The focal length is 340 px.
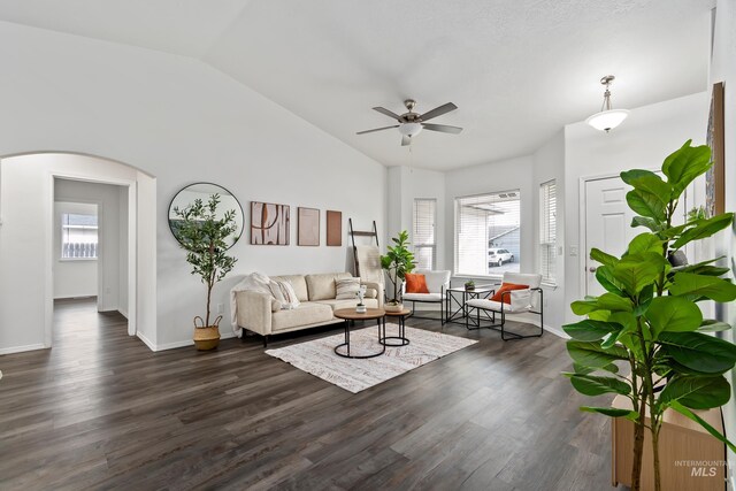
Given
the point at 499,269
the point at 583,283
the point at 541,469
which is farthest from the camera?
the point at 499,269

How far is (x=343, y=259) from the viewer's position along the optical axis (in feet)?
21.0

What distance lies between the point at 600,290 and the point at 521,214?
2074 millimetres

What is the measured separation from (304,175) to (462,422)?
4.53 meters

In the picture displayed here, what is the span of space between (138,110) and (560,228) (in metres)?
5.87

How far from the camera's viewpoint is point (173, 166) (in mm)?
4352

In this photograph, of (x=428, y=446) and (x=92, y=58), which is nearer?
(x=428, y=446)

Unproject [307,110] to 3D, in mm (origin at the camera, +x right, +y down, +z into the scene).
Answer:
(-977, -2177, 5445)

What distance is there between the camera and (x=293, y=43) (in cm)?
388

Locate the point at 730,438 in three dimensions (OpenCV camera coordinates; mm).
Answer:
(1465, 780, 1359)

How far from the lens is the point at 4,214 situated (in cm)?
400

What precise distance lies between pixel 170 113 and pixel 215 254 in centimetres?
190

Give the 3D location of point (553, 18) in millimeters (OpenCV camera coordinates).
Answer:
(1580, -1927, 2863)

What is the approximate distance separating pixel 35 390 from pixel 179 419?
164 cm

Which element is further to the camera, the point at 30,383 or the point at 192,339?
the point at 192,339

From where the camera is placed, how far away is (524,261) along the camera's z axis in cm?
602

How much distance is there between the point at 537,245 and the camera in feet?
18.9

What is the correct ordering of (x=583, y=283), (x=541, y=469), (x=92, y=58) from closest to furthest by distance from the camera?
1. (x=541, y=469)
2. (x=92, y=58)
3. (x=583, y=283)

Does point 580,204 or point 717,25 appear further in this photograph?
point 580,204

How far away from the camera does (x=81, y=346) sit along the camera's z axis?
14.3 ft

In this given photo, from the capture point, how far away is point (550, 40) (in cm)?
312

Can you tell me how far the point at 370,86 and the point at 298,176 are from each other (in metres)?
2.00

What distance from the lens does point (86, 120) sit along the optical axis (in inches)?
147
